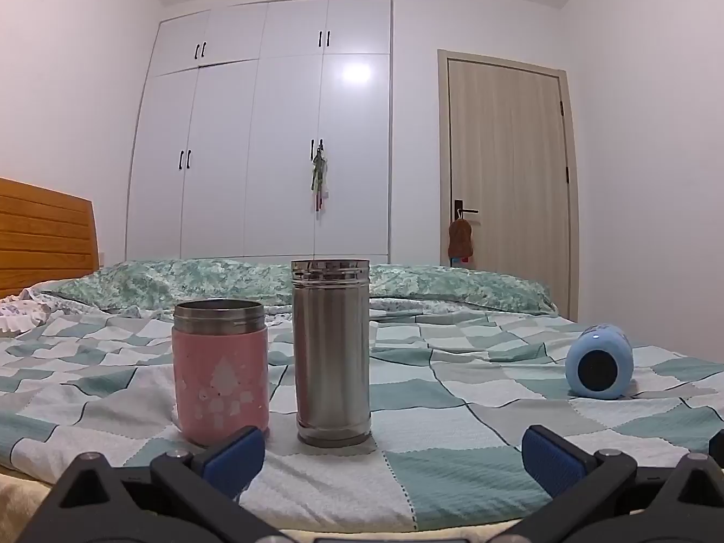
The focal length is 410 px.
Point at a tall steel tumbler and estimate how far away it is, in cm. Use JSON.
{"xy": [331, 291], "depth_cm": 29.7}
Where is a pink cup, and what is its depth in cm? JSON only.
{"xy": [220, 337], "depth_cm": 27.9}
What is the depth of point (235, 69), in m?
2.102
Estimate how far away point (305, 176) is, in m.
2.242
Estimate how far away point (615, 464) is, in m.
0.083
